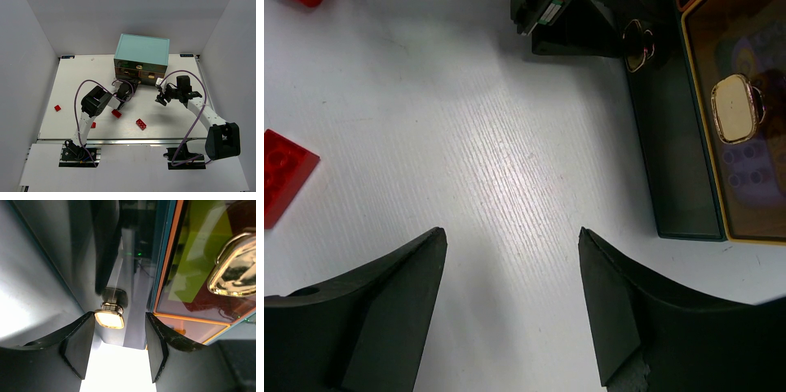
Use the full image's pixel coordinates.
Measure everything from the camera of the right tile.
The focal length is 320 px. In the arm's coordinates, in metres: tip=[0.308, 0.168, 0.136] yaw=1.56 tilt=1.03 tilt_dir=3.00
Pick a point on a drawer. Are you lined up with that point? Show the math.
Drawer: pixel (672, 163)
Spot straight below the gripper: (485, 238)
Error right in the image ~ 0.144 m
Error up in the image ~ 0.062 m
Image right, in the arm's axes = (cos(yaw), sin(yaw)) = (cos(1.56), sin(1.56)) = (0.011, 1.000)
Image up, in the arm's axes = (-sin(yaw), cos(yaw)) = (-1.000, 0.011)
Move = error right * image right + error up * image up = 0.144 * (0.011, 1.000) + 0.062 * (-1.000, 0.011) = (-0.060, 0.145) m
Goal = tip + move = (0.308, 0.168) + (-0.060, 0.145) = (0.248, 0.313) m
Length of the move = sqrt((-0.060)**2 + 0.145**2) = 0.157 m
Lined up (within 0.02 m)? 0.157 >= 0.02, so no
